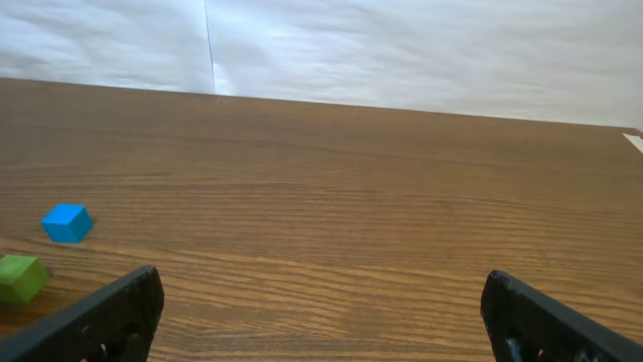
I'm aiming for the blue cube seen at column 67, row 224: left or right from here?
(a) left
(b) right
-> a
what's the side-to-side gap from the fingers to the small green cube seen at column 23, row 273
(a) 9.4in to the left
(b) 9.4in to the right
-> a
Quick check: fingertips to the blue cube seen at column 67, row 224, along the approach axis, how far?
(a) 3.1in
(b) 4.6in
(c) 6.8in
(d) 2.1in
-> c
How far must the jaws travel forward to reach the level of the small green cube seen at column 23, row 273?
(a) 2.7in
(b) 4.6in
(c) 1.6in
-> b
